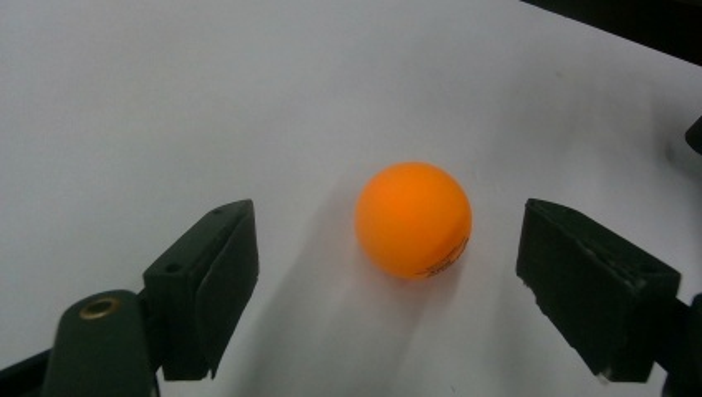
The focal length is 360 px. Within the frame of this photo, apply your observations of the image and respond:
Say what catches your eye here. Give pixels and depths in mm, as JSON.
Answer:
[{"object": "ball", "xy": [414, 219], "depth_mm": 110}]

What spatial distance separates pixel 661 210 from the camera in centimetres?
17.6

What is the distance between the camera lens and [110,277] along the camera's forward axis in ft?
0.41

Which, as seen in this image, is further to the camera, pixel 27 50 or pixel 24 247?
pixel 27 50

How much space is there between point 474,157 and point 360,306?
0.10 metres

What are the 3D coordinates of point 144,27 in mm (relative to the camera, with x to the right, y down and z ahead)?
(-121, -100, 208)

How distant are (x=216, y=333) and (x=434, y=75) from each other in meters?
0.19

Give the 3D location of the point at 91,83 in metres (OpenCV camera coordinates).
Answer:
(-0.129, -0.057, 0.177)

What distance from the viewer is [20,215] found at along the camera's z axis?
5.23 inches

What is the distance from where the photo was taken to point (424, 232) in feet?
0.36

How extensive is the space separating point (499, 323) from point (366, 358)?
52 millimetres

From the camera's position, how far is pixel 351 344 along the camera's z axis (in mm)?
121

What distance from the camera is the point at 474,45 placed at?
0.24 meters

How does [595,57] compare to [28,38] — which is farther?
[595,57]

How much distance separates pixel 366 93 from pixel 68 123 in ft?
0.47

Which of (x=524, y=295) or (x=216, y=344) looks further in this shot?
(x=524, y=295)

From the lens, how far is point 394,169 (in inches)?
4.73

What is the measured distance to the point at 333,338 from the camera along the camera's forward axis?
0.399 feet
